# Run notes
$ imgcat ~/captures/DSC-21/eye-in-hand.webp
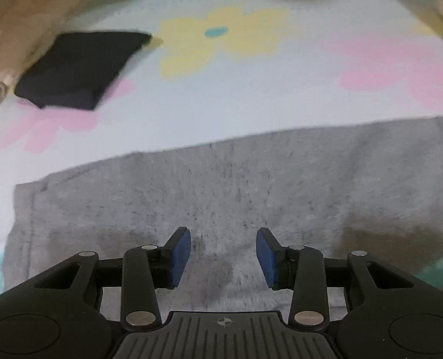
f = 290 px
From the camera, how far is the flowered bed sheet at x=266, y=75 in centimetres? 40.5cm.
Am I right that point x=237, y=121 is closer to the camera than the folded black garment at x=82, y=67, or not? Yes.
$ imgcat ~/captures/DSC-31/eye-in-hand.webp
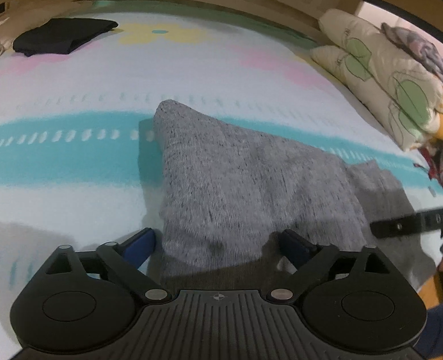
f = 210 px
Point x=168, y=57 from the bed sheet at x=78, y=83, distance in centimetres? 18.0cm.
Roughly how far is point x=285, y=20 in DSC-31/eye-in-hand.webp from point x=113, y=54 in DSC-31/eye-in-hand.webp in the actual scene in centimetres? 113.6cm.
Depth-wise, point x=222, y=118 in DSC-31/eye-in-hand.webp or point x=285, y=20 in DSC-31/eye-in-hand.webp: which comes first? Point x=222, y=118 in DSC-31/eye-in-hand.webp.
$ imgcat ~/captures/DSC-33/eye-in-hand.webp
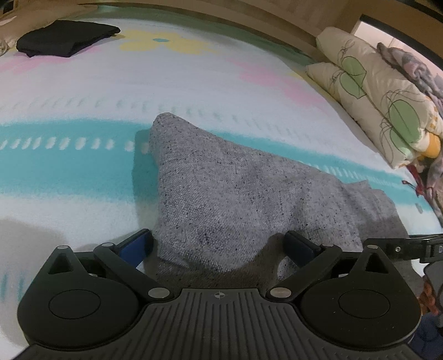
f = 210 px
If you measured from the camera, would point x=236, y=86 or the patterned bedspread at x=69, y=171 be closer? The patterned bedspread at x=69, y=171.
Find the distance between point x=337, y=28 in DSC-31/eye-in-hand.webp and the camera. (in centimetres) 54.6cm.
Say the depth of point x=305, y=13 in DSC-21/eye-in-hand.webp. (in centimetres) 51.7cm.
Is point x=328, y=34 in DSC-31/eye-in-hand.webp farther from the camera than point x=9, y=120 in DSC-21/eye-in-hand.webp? Yes.
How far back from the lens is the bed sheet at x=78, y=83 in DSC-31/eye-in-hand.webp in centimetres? 22.9cm.
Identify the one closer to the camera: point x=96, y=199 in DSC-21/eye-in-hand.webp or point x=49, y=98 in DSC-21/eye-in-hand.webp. Point x=96, y=199 in DSC-21/eye-in-hand.webp.
